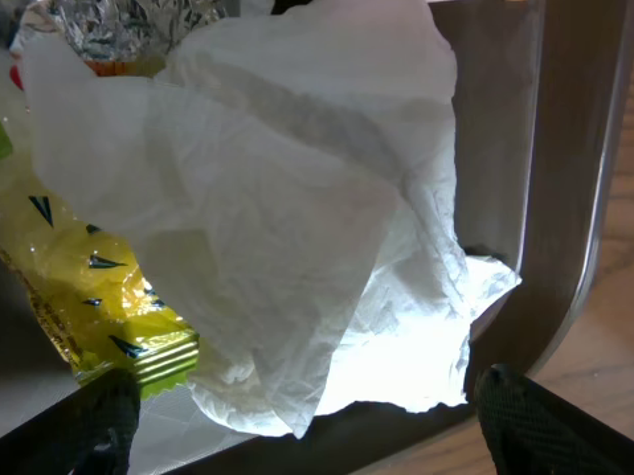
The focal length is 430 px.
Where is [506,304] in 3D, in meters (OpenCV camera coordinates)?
(0.063, 0.022, 0.143)

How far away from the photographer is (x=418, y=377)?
4.27 inches

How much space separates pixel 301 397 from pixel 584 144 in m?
0.101

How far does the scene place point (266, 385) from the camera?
82 millimetres

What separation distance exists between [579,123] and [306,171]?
86 millimetres

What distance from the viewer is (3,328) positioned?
89 mm

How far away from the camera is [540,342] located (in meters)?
0.138

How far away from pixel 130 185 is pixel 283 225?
0.026 metres

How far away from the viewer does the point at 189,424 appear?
115 millimetres

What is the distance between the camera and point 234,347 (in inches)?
3.12

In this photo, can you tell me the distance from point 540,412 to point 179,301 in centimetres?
6.5

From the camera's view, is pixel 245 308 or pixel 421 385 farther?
pixel 421 385

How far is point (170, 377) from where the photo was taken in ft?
0.306

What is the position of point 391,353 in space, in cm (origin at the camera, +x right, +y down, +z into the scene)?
(1.7, 2.7, 9.9)

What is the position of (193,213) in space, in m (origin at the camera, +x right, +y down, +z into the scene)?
(-0.020, -0.004, 0.070)

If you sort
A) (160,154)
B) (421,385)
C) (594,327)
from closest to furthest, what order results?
(160,154), (421,385), (594,327)

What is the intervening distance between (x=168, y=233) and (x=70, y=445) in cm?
3.8

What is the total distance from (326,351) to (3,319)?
68 mm

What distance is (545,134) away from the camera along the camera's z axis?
0.122m

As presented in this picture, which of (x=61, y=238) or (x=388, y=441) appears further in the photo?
(x=388, y=441)

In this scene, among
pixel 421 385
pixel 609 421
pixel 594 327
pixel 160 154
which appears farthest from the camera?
pixel 609 421

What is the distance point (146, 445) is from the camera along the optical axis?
11.3 cm

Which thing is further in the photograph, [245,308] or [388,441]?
[388,441]
